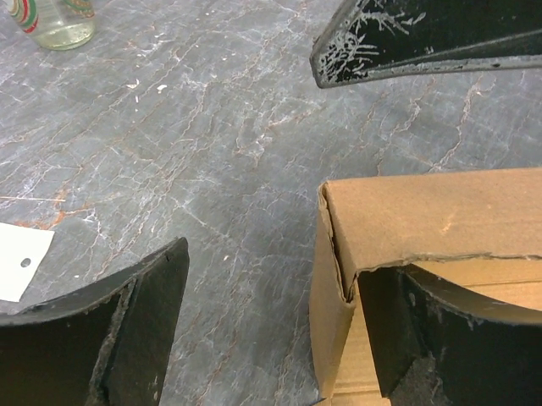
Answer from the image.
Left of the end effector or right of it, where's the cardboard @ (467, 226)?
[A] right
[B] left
A
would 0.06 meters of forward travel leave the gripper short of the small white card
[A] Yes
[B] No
B
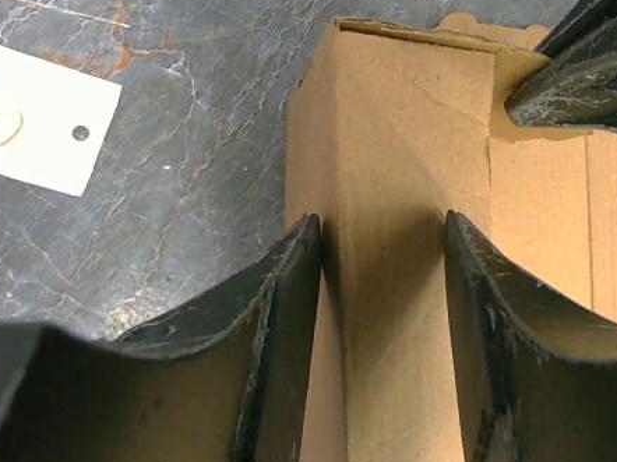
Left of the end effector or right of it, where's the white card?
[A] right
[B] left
B
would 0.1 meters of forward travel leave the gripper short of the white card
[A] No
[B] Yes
A
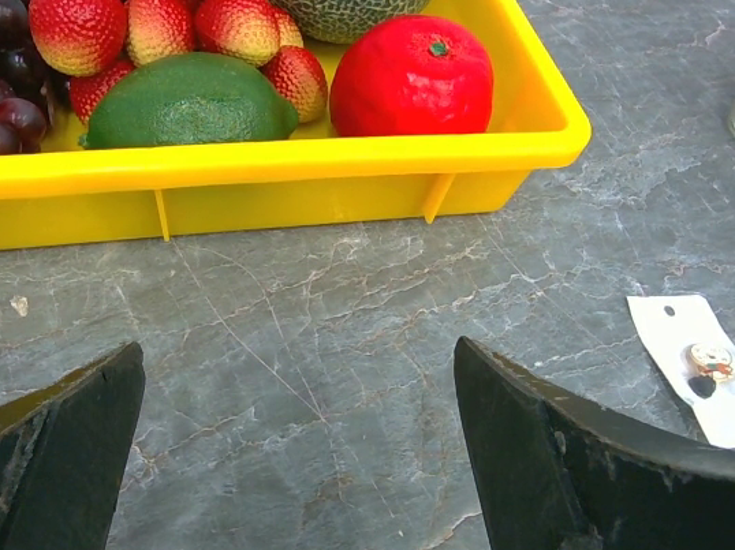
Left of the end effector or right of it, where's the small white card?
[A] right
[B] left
A
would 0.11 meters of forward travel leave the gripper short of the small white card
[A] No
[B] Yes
A
